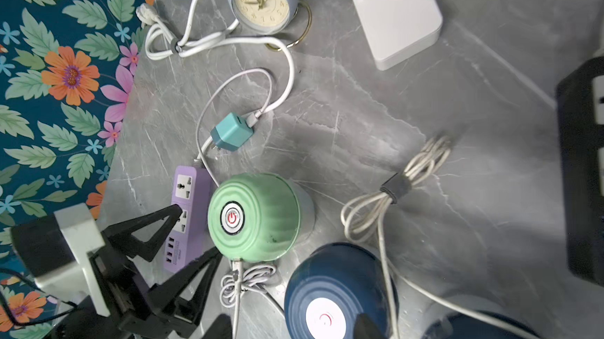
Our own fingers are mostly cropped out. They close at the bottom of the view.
What horizontal-and-vertical displacement aligns the gripper with the teal adapter in centimeters? Round it. Leave out the unit. Positive means left and down.

(+8, -1)

The gripper must shift which way to line up with the purple power strip, left or right?

left

Are the gripper and the green grinder aligned to within 5 centimeters?

Yes.

how far do I still have to push forward to be even with the purple power strip
Give it in centimeters. Round it. Leave out the unit.

27

